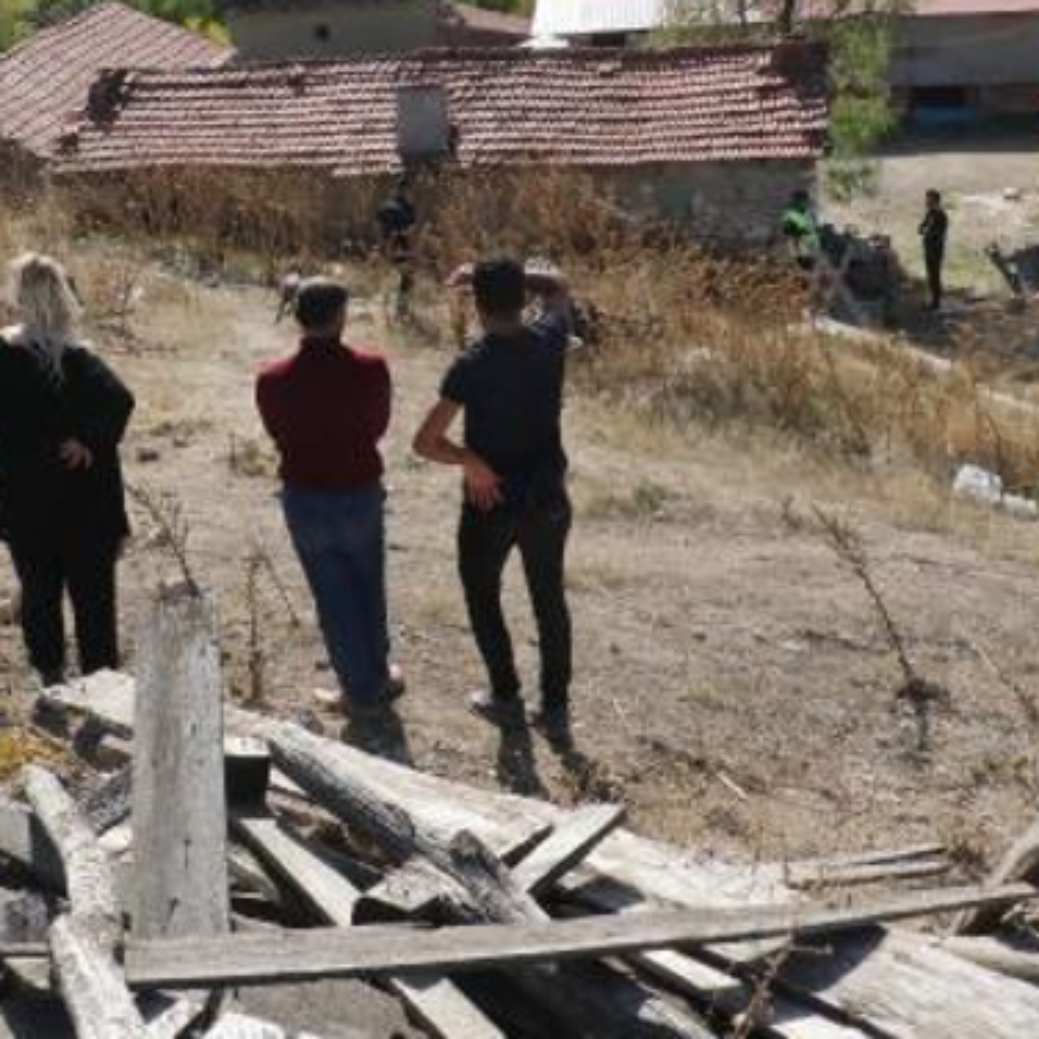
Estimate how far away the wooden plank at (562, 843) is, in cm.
466.0
